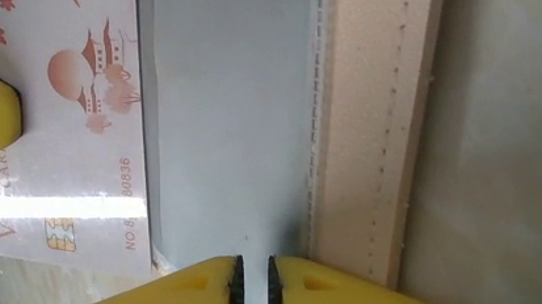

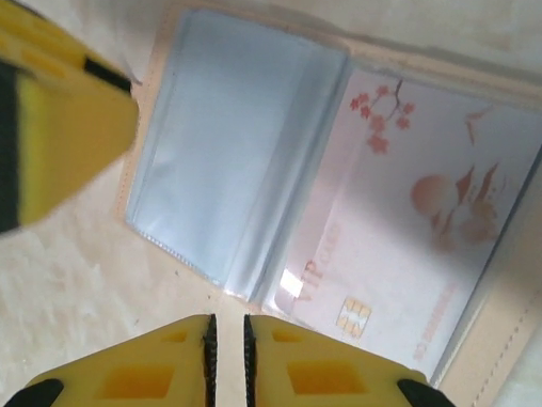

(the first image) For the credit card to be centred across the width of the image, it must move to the right.
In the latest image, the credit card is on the right.
